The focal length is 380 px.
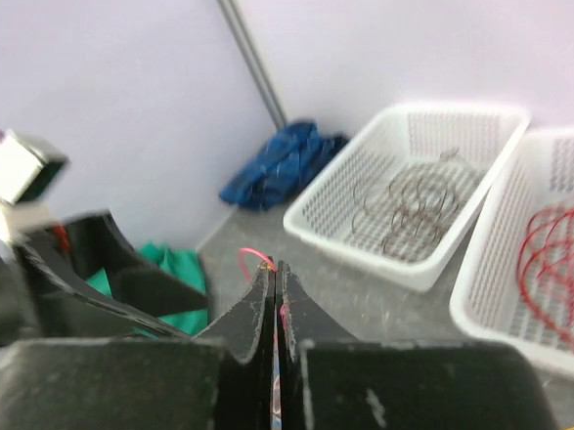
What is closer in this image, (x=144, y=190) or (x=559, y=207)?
(x=559, y=207)

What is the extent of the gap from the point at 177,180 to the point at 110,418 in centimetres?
84.7

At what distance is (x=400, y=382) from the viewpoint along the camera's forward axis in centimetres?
3.1

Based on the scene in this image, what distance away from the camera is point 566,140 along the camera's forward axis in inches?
20.67

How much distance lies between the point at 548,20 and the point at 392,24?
22.2 centimetres

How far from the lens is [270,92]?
94.2cm

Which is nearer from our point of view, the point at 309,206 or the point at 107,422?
the point at 107,422

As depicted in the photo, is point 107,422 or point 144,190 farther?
point 144,190

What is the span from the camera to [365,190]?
0.72 m

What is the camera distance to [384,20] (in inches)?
24.97

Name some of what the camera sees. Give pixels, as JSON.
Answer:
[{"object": "thin red cable", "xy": [265, 259]}]

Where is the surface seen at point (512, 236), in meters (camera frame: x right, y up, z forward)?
(0.304, -0.028, 0.514)

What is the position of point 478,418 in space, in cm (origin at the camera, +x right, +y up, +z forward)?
(1.5, -1.6, 3.0)

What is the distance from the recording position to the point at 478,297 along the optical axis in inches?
17.07

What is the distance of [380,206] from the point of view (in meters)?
0.69

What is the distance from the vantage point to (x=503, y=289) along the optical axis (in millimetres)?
483

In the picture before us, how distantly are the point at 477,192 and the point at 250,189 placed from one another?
1.447ft

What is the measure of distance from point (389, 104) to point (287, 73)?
0.849 feet
